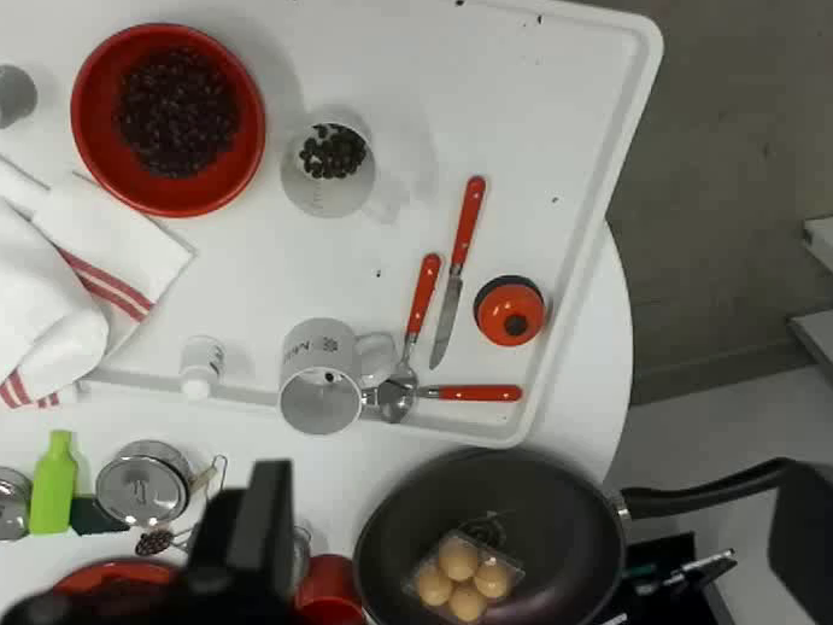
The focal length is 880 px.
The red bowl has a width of 162 mm.
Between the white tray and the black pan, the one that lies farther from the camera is the black pan.
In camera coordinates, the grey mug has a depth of 851 mm.
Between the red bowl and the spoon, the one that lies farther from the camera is the spoon.
